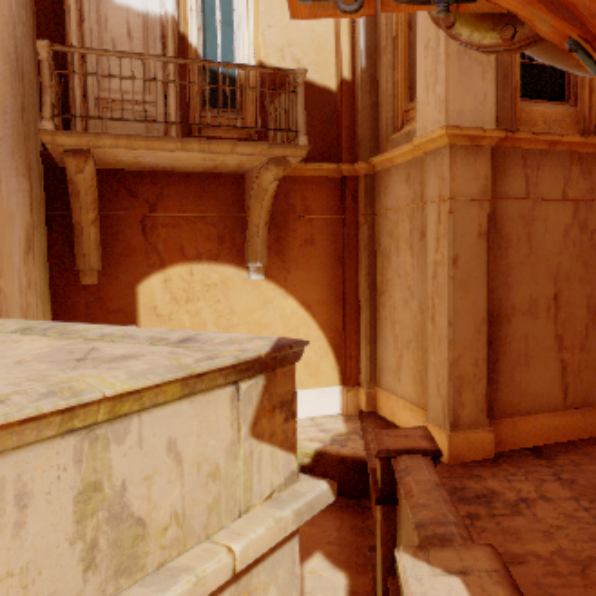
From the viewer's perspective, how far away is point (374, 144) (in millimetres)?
10367

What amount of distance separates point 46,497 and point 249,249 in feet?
26.7

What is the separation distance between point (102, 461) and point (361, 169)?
8737 mm

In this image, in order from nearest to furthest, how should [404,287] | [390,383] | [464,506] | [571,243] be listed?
1. [464,506]
2. [571,243]
3. [404,287]
4. [390,383]

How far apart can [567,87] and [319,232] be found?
477cm

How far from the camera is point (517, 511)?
6361mm

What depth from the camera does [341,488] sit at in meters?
8.68

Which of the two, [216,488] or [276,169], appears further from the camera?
[276,169]

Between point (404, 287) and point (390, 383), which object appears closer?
point (404, 287)

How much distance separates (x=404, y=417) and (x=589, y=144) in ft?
17.0

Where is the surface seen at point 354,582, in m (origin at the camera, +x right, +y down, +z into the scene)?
(0.70, 3.40, 6.87)

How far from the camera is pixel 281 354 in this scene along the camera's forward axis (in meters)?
3.35

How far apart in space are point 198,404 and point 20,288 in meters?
5.88

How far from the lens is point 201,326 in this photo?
1026 cm

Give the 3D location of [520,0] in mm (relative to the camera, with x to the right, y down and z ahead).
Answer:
(576, -762, 1452)

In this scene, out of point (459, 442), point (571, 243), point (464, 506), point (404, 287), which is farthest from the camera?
point (404, 287)

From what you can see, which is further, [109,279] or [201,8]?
[201,8]

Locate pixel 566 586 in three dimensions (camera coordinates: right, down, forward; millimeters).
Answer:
(2356, 2520, 4886)

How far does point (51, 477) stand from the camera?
86.9 inches

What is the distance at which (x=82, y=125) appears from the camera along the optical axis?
367 inches

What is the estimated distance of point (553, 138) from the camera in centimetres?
817

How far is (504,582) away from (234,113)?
9.22m

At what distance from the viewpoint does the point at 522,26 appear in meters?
2.03
